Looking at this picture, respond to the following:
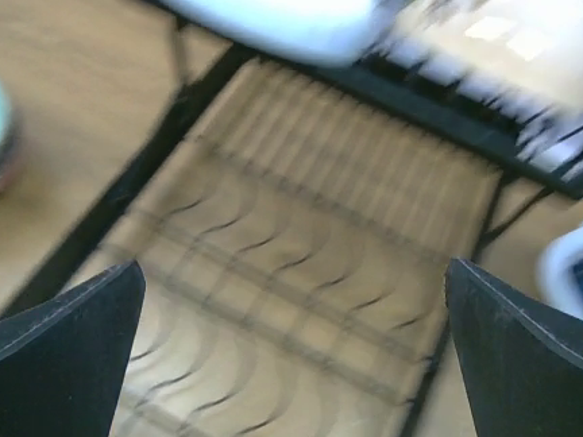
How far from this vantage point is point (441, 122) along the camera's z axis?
252mm

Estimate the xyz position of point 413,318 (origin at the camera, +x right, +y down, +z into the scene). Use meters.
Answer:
(0.106, 0.087, 0.456)

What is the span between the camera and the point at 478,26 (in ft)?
0.763

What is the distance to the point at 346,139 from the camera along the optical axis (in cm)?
53.5

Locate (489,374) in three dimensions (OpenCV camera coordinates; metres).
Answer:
(0.042, 0.033, 0.112)

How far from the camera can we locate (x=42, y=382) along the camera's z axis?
9.8 cm

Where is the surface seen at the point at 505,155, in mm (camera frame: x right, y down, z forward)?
(103, -30, 250)

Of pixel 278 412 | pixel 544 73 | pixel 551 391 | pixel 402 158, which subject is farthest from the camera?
pixel 402 158

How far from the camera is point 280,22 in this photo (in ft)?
0.765

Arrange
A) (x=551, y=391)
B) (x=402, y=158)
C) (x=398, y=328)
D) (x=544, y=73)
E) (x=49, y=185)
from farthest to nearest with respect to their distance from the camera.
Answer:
(x=402, y=158), (x=49, y=185), (x=398, y=328), (x=544, y=73), (x=551, y=391)

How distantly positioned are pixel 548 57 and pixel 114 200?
1.052ft

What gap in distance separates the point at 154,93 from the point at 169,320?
9.33 inches

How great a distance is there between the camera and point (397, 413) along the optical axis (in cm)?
42.1

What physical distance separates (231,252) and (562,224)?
32.4 cm

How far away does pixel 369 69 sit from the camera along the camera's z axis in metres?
0.261

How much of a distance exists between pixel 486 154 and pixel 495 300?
16.1 centimetres

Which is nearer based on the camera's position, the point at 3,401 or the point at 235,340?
the point at 3,401

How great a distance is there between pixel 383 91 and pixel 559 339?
0.609ft

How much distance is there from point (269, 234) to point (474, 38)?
285mm

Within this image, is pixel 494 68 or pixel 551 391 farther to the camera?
pixel 494 68

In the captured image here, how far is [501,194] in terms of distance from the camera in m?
0.509

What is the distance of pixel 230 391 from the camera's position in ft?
1.375
